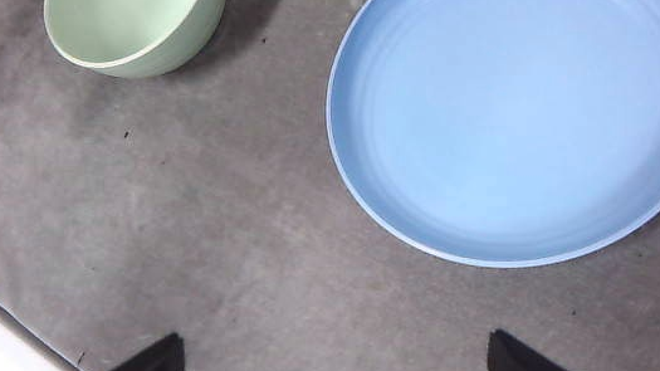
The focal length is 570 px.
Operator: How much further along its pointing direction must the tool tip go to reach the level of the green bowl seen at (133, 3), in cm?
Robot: Looking down the gripper's axis, the fingertips are behind the green bowl seen at (133, 3) by 36.3 cm.
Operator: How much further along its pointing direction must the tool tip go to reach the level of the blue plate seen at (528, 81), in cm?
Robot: Looking down the gripper's axis, the fingertips are behind the blue plate seen at (528, 81) by 22.4 cm.
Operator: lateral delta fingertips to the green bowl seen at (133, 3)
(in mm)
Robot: The lateral shift required before the jaws line up with the green bowl seen at (133, 3) is 155 mm left.
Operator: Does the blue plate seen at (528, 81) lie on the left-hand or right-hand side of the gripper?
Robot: With the gripper as reference, the blue plate seen at (528, 81) sits to the right.
